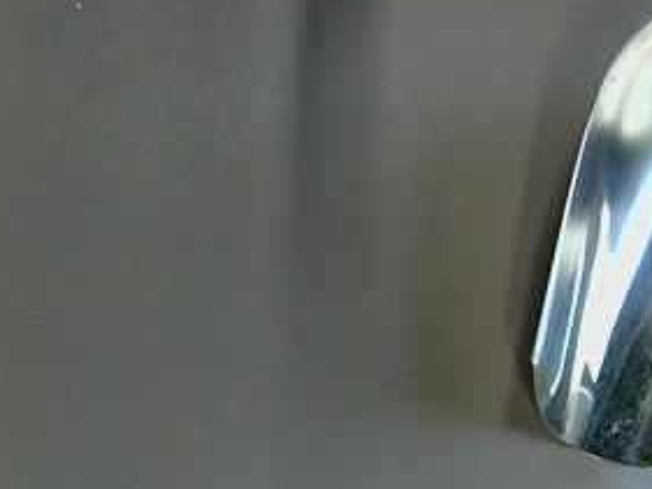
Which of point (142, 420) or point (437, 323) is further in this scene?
point (437, 323)

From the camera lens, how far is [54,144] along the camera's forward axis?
342 mm

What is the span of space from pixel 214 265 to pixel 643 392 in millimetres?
136

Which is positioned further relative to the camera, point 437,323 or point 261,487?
point 437,323

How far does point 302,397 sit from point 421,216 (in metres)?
0.07

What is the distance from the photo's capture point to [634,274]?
33.6 cm

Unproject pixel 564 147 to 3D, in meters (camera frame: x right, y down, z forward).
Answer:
(0.077, -0.031, 0.368)

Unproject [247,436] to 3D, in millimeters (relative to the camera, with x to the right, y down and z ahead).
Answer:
(-24, 59, 326)

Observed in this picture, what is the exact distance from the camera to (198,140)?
34.9cm

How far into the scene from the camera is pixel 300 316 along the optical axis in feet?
1.11

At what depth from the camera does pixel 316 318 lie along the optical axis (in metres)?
0.34

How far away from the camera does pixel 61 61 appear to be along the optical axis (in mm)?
349

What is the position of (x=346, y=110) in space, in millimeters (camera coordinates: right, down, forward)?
(6, -44, 360)

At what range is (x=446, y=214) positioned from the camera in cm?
35.5

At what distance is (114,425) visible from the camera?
0.32 meters

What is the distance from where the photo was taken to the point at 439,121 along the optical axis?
364mm

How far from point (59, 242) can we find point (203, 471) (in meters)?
0.09

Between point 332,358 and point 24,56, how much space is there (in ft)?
0.46

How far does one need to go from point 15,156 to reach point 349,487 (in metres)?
0.15

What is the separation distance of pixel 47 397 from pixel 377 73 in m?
0.15
